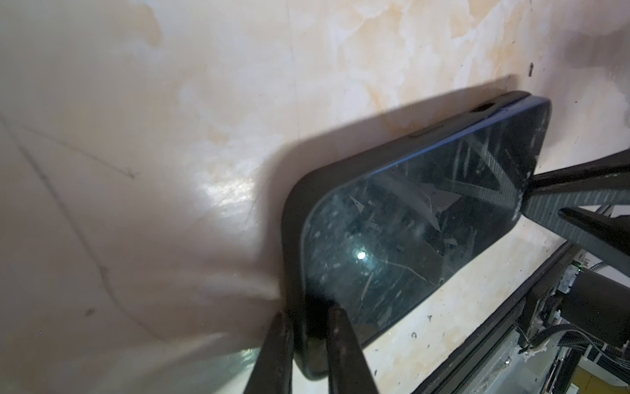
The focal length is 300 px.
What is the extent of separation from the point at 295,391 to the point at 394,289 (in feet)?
0.17

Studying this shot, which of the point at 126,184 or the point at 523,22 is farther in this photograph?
the point at 523,22

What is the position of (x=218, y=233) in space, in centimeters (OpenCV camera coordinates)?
(-2.4, 0.8, 7.4)

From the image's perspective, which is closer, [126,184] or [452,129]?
[126,184]

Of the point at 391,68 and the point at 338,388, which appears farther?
the point at 391,68

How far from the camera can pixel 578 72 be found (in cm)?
20.6

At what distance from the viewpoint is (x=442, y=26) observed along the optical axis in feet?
0.33

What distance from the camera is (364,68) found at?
8.4 centimetres

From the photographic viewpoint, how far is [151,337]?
0.07 m

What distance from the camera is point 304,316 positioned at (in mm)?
90

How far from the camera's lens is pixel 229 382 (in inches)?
3.77

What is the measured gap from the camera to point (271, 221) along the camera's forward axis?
83mm

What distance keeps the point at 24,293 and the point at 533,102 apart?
0.18 metres

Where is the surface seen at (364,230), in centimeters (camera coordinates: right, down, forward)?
(1.5, 0.9, 9.2)

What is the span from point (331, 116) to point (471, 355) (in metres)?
0.26

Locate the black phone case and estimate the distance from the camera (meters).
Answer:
[292,230], 0.080 meters

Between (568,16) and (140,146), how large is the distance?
0.745ft

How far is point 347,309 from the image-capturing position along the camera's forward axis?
102mm
